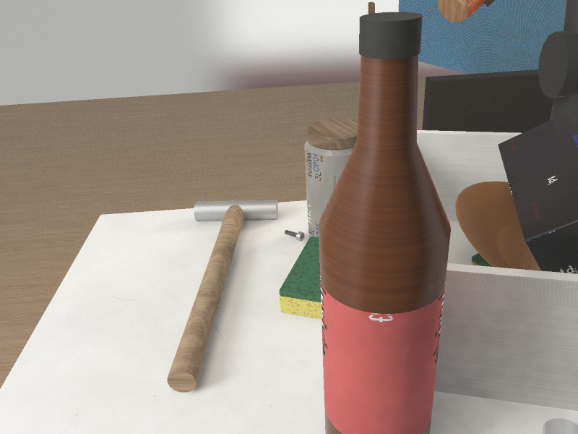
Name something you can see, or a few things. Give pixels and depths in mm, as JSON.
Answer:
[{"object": "bottle", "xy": [383, 250], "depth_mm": 276}, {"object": "hammer", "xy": [212, 283], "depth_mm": 545}]

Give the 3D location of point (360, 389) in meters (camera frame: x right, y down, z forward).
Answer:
(0.044, 0.106, 0.326)

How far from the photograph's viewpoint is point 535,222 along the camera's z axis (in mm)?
409

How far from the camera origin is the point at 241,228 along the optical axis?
2.279 feet

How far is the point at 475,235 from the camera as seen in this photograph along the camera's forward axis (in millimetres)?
497

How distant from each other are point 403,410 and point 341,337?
65mm

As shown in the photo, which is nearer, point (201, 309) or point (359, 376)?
point (359, 376)

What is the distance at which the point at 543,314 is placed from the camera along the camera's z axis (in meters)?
0.377

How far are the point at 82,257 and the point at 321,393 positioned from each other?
1.200 feet

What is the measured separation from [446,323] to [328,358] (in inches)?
4.45

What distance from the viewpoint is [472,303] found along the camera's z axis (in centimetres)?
38.7

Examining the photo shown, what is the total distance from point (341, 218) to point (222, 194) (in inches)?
105.38

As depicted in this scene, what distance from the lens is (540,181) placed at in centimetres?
45.5

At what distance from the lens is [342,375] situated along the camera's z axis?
33.0 centimetres

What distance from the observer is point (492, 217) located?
1.813 feet

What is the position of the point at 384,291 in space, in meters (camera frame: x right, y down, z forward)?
(0.052, 0.040, 0.286)

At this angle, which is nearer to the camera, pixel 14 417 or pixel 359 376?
pixel 359 376

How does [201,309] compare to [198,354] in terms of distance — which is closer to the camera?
[198,354]
